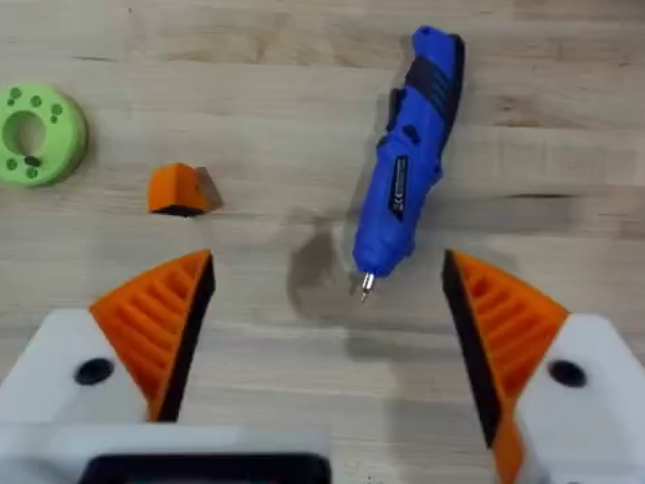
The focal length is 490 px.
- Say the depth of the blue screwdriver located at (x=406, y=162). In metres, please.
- 0.383 m.
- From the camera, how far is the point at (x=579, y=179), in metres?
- 0.420 m.
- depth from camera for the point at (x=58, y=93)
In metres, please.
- 0.419 m.
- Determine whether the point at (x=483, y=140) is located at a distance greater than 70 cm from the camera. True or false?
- False.
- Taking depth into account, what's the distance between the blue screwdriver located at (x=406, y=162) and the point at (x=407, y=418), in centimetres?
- 22.2 cm.
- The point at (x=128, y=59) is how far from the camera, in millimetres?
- 431 mm.
